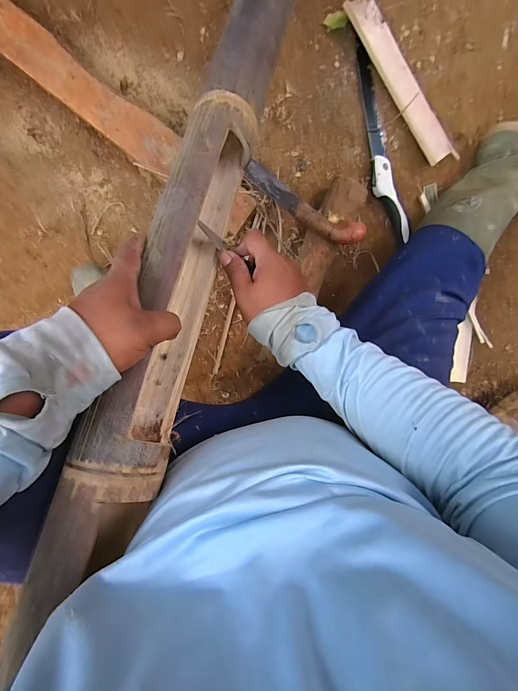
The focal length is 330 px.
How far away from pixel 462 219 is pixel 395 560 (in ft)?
2.103

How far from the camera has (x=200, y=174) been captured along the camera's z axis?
1.104ft

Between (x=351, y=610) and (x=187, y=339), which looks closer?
(x=351, y=610)

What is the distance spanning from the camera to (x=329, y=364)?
1.044 ft

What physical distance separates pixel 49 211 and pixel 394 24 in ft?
2.644

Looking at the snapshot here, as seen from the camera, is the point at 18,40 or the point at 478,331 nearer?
the point at 18,40

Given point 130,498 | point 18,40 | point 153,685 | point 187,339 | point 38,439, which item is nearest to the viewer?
point 153,685

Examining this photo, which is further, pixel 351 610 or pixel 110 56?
pixel 110 56

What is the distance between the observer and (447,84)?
69.7 centimetres

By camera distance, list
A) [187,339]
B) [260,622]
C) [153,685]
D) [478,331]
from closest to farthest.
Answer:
[153,685] → [260,622] → [187,339] → [478,331]

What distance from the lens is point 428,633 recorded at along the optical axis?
5.65 inches

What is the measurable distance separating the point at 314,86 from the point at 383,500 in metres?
0.769

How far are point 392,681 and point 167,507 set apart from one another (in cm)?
17.5

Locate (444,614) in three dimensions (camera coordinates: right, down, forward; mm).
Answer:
(84, 121, 148)

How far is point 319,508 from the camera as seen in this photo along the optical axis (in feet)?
0.707

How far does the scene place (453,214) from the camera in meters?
0.622

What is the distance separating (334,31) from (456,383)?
0.821m

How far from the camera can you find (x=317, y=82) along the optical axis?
0.666 metres

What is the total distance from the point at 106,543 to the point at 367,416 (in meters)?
0.263

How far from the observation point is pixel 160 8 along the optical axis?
0.642 m

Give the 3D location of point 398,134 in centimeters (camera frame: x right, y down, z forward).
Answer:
(29.6, -44.8, 69.5)

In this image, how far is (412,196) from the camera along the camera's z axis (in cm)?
72.8

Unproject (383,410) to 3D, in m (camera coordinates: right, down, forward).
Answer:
(0.110, 0.057, 0.289)
